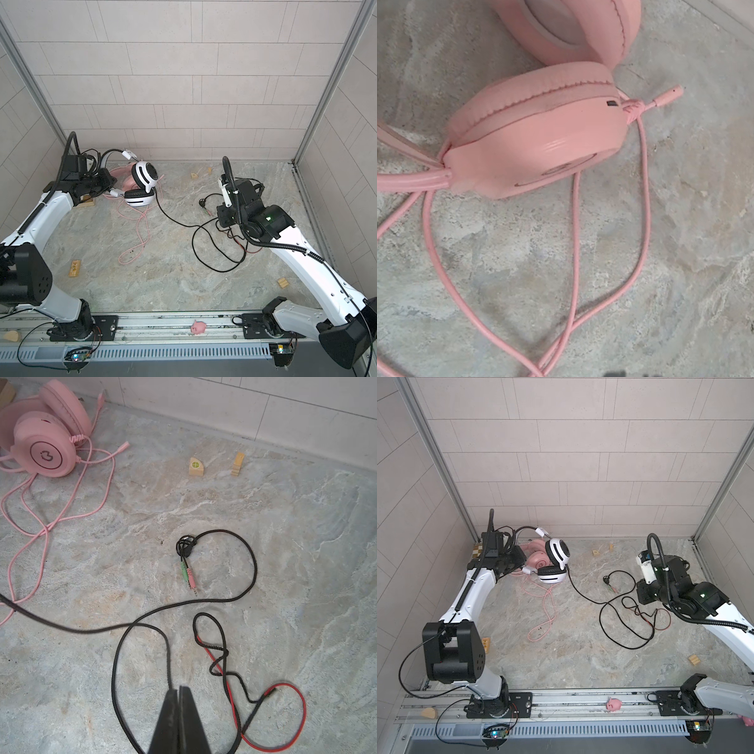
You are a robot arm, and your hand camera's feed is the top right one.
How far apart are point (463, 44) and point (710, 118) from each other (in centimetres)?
23.6

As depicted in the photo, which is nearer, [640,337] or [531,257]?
[531,257]

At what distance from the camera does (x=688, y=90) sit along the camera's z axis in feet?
1.295

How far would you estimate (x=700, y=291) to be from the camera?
1.244 ft

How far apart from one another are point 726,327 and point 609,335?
127 mm

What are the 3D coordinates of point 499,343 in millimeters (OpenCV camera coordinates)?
(-36, 84, 275)

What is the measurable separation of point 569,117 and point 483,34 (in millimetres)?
125

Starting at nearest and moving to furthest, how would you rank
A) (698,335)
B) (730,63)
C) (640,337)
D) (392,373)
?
1. (392,373)
2. (640,337)
3. (698,335)
4. (730,63)

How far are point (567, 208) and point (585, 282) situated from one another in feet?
0.174

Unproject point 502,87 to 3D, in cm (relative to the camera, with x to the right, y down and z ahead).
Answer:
(-3.1, -4.8, 22.3)

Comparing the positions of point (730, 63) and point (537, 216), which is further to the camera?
point (730, 63)

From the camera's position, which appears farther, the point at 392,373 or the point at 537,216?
the point at 537,216

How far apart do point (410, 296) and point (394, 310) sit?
1.0cm

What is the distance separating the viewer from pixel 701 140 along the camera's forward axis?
1.299 feet

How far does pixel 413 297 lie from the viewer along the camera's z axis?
0.913 ft

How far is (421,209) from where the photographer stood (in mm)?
283

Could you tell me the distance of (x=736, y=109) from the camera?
425mm

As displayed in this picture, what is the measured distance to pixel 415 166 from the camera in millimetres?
283

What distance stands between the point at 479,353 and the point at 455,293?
40 millimetres

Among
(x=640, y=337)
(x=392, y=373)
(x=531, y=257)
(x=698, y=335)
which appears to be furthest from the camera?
(x=698, y=335)

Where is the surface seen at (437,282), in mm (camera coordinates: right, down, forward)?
(-75, 51, 284)

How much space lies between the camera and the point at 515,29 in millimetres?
309

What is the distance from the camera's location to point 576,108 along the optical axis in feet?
0.727
